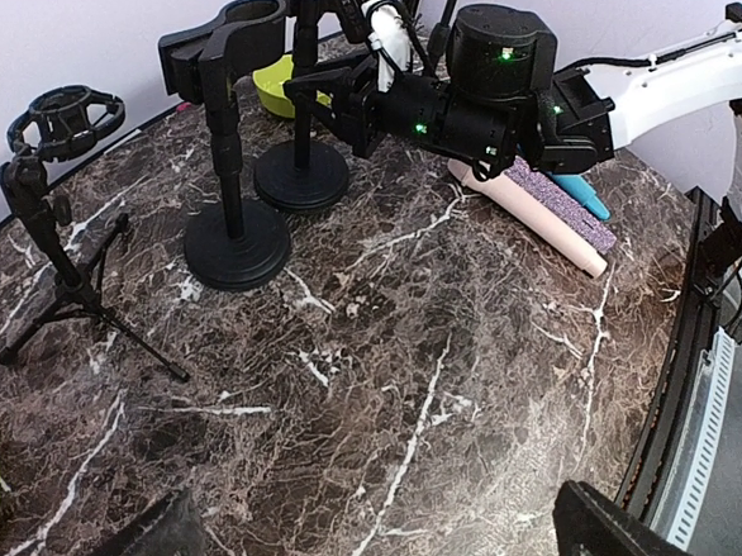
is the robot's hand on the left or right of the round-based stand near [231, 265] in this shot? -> right
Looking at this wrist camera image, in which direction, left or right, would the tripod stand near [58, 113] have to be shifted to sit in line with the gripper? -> right
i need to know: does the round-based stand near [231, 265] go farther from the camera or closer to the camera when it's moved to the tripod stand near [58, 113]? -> closer
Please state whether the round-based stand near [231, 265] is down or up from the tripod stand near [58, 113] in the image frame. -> down
